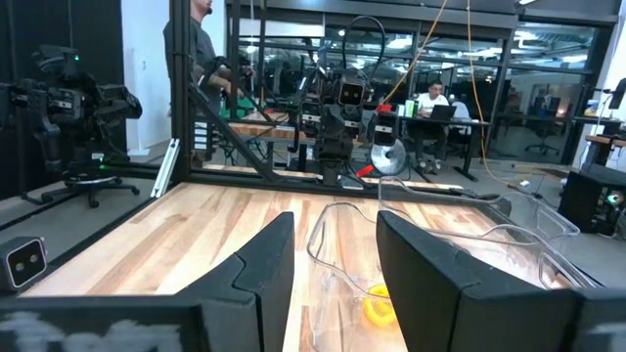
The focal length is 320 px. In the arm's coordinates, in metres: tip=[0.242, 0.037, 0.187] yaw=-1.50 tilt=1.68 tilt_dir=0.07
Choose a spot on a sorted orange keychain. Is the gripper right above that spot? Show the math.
Sorted orange keychain: at (379, 309)
Where the gripper would land: below the image
Offset right in the image: about 0.078 m
Offset up in the image: about 0.216 m
Image right, in the arm's axes = (cos(yaw), sin(yaw)) = (cos(-1.50), sin(-1.50)) = (0.071, -0.997)
Image up, in the arm's axes = (-sin(yaw), cos(yaw)) = (0.997, 0.071)
Move = offset right * image right + offset up * image up = 0.078 * (0.071, -0.997) + 0.216 * (0.997, 0.071) = (0.221, -0.062) m
Target = tip + move = (0.242, 0.037) + (0.221, -0.062) = (0.463, -0.025) m
Distance to move = sqrt(0.221^2 + (-0.062)^2) = 0.230 m
Lined up (within 0.02 m)? 0.230 >= 0.02, so no
